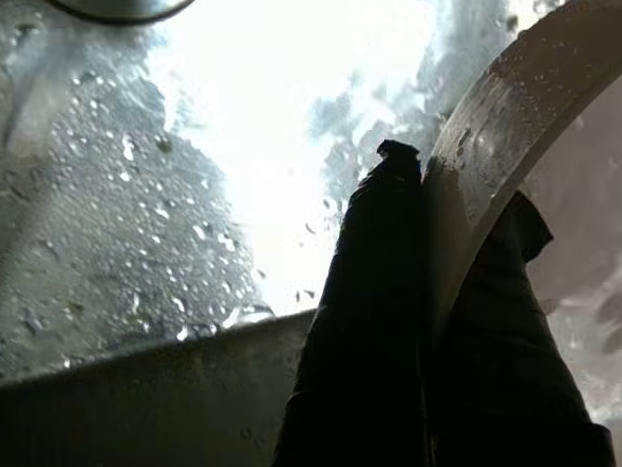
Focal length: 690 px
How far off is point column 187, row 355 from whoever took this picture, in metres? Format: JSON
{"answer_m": 0.469}
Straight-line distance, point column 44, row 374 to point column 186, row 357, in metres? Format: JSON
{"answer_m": 0.096}
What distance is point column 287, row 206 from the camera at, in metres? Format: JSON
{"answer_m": 0.434}
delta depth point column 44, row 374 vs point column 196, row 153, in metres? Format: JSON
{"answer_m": 0.063}
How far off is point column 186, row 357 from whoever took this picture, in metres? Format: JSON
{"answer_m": 0.468}
